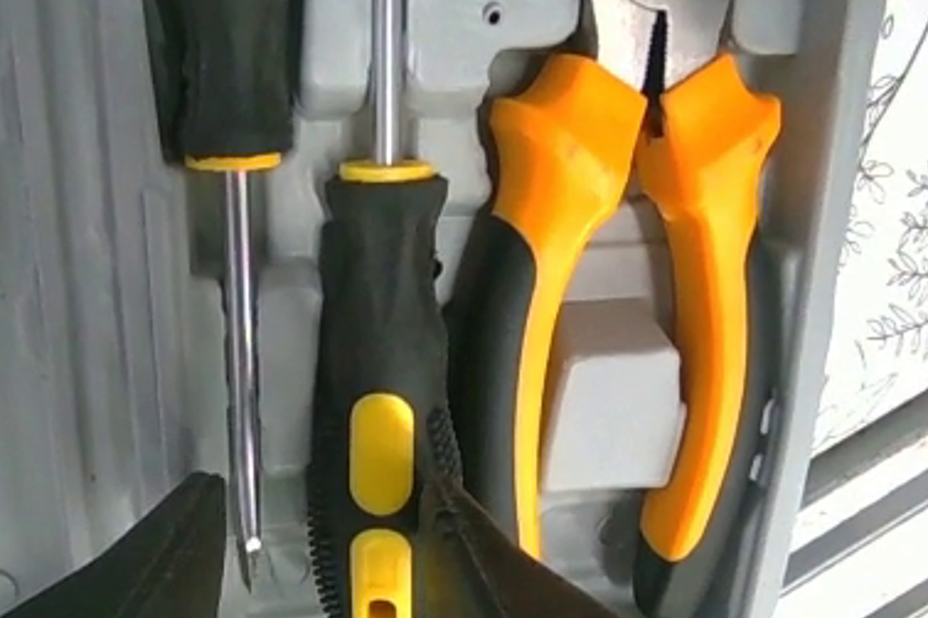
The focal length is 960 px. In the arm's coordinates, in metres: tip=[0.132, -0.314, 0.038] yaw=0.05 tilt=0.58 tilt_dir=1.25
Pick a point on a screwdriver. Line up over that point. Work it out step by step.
Screwdriver: pixel (372, 385)
Spot straight below the gripper: (307, 472)
Offset right in the picture: about 0.009 m
Offset up in the picture: about 0.017 m
Picture right, in the arm's axes = (cos(yaw), sin(yaw)) = (cos(0.05), sin(0.05)) = (0.999, 0.050)
Picture up, in the arm's axes = (-sin(yaw), cos(yaw)) = (-0.050, 0.999)
Move = offset right * picture right + offset up * picture up = 0.009 * (0.999, 0.050) + 0.017 * (-0.050, 0.999) = (0.008, 0.017) m
New position = tip + move = (0.132, -0.314) + (0.008, 0.017) = (0.140, -0.297) m
Distance to move = sqrt(0.008^2 + 0.017^2) = 0.019 m
Lined up to begin with (within 0.02 m)? 0.019 < 0.02, so yes
